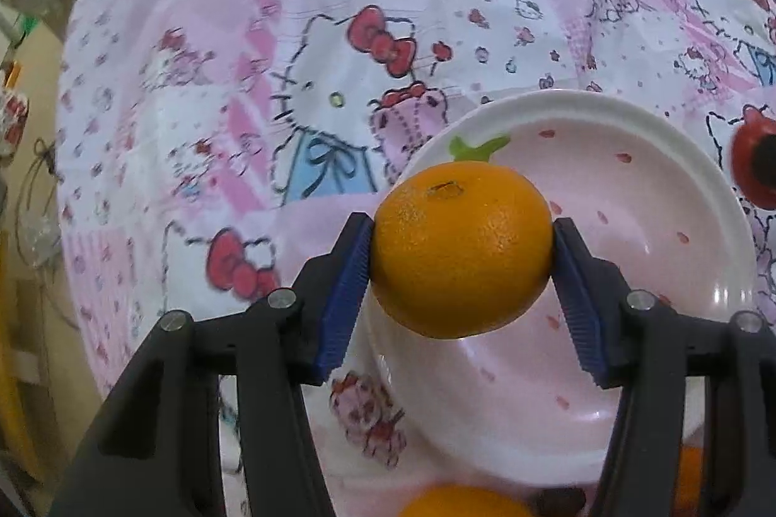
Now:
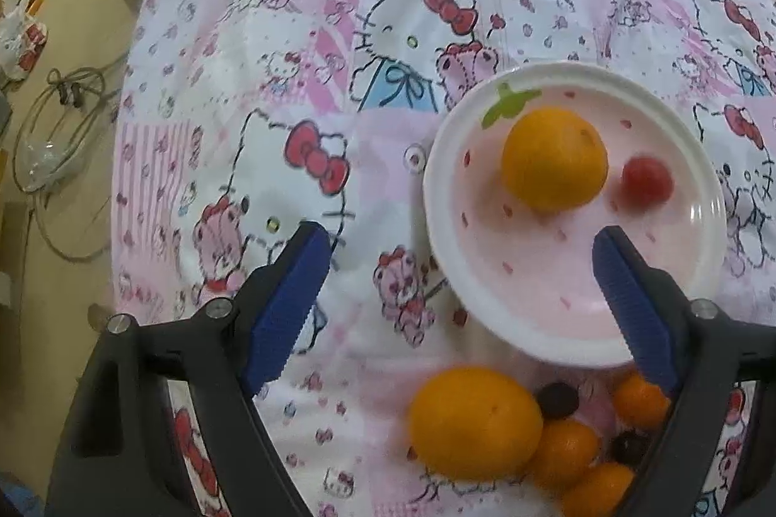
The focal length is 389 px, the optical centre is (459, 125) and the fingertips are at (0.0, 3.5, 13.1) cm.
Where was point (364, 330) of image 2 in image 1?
[334, 452]
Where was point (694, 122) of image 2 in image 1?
[708, 139]
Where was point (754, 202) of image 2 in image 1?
out of view
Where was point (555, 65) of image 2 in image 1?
[523, 99]
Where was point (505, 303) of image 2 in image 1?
[484, 424]
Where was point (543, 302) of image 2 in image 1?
[535, 410]
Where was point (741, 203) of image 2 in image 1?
[773, 233]
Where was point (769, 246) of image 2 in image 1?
out of view
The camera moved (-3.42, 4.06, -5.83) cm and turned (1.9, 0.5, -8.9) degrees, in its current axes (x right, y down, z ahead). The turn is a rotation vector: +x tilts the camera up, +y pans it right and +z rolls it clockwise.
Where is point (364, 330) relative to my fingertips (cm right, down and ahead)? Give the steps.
Match in image 1: (334, 452)
Lens distortion: too large to triangulate
Estimated depth ≈ 17.8 cm
Right of the camera ≈ -5.0 cm
Down from the camera ≈ 10.6 cm
Offset = (right, down, depth) - fingertips = (-5.0, 10.6, 17.8) - (0.0, 3.5, 13.1) = (-5.0, 7.1, 4.7) cm
Between the fingers? no
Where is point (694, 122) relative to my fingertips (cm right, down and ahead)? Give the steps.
Match in image 1: (708, 139)
Lens distortion: too large to triangulate
Estimated depth ≈ 26.2 cm
Right of the camera ≈ 18.1 cm
Down from the camera ≈ -0.3 cm
Offset = (right, down, depth) - fingertips = (18.1, -0.3, 26.2) - (0.0, 3.5, 13.1) = (18.1, -3.8, 13.1) cm
Between the fingers? no
